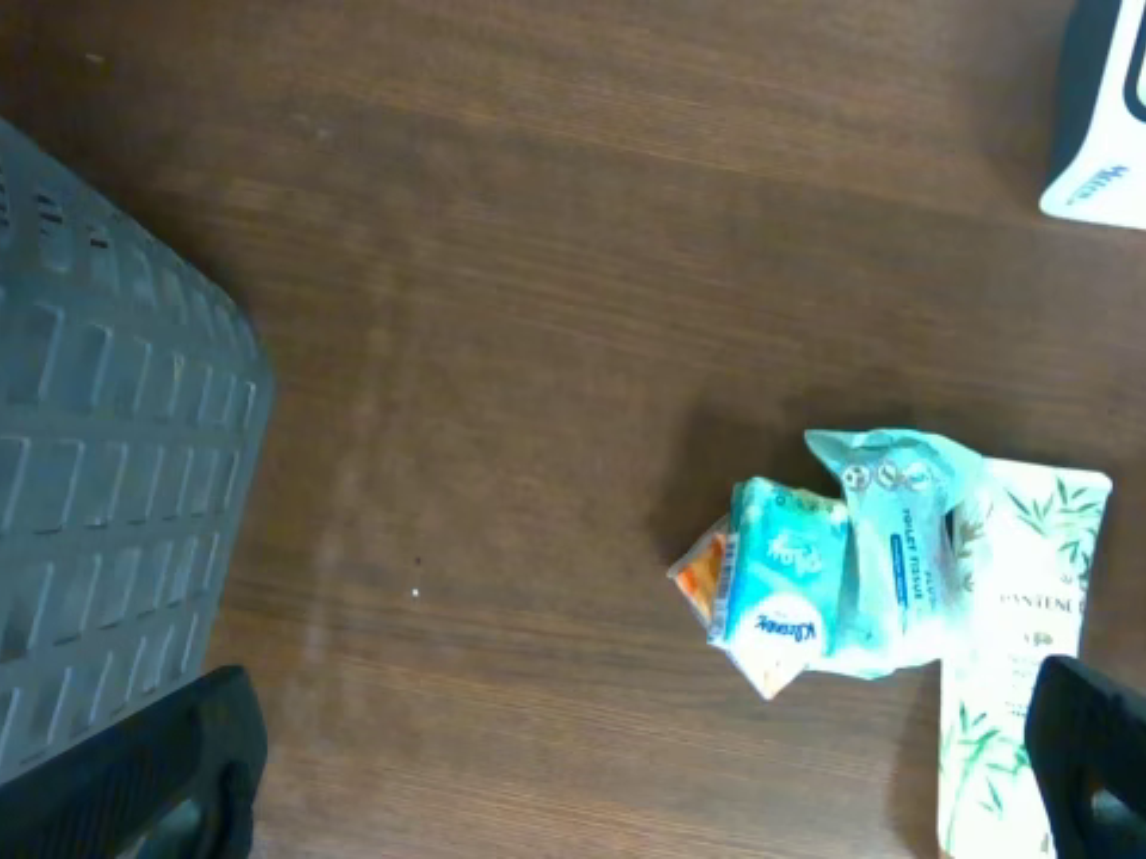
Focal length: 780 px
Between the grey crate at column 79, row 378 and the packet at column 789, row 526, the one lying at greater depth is the packet.
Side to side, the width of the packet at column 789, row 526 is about 0.053 metres.
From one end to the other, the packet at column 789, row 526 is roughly 0.097 metres.
